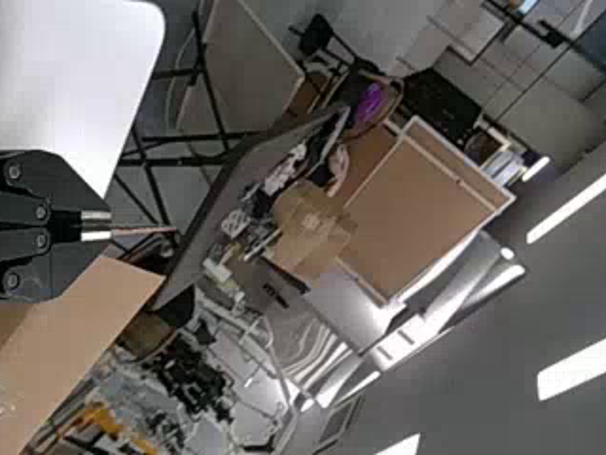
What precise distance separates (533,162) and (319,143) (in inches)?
209.10

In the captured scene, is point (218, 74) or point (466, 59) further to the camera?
point (466, 59)

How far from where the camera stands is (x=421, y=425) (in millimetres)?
3680

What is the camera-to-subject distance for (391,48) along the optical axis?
9.261 feet

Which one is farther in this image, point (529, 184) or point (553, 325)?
point (529, 184)

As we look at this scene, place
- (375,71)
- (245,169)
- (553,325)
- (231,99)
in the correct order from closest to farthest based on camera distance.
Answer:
1. (245,169)
2. (231,99)
3. (375,71)
4. (553,325)

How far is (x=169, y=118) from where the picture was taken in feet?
7.163

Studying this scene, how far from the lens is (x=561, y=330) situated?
3.022 meters

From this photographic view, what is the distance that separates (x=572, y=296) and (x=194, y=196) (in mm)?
2936

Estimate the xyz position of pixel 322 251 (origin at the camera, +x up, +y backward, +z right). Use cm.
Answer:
(-9.9, -172.4, 7.9)

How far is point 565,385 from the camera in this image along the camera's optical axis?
255.8 centimetres

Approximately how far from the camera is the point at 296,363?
4855 mm

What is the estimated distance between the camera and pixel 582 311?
298.8 cm

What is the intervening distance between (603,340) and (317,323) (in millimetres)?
2711

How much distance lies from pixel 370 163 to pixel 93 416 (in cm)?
521.7

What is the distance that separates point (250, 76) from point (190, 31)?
0.569 m

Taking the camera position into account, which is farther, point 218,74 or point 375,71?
point 375,71

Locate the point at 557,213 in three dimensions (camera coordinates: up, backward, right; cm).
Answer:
(14.9, -442.2, 263.8)

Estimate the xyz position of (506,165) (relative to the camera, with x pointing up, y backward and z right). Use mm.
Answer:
(772, -5276, 2530)

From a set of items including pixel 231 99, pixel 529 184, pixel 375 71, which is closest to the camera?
pixel 231 99

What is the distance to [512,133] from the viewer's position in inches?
219.25

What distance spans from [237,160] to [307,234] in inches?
28.57

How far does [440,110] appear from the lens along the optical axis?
489.9 centimetres
